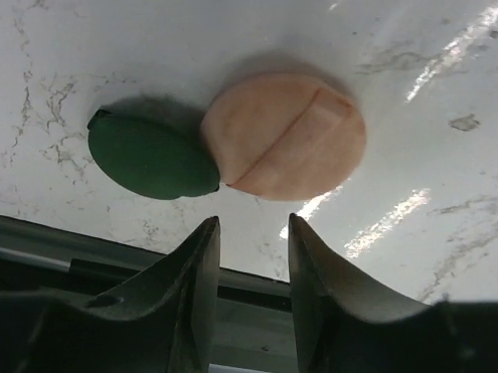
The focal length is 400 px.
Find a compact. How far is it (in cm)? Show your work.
Position in the image: (151, 154)
Endpoints: (89, 136), (219, 183)
Size in the image = √((219 − 89)² + (183 − 136)²) = 138 px
True size ≈ 5.1 cm
Distance = focal length × true size ÷ size in the image = 400 × 5.1 ÷ 138 = 14.8 cm
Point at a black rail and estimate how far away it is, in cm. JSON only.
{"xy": [50, 256], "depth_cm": 21.9}
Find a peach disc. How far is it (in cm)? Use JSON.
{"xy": [284, 136], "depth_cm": 13.4}
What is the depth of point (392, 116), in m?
0.144
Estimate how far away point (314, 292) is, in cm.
8.2
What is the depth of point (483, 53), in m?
0.125
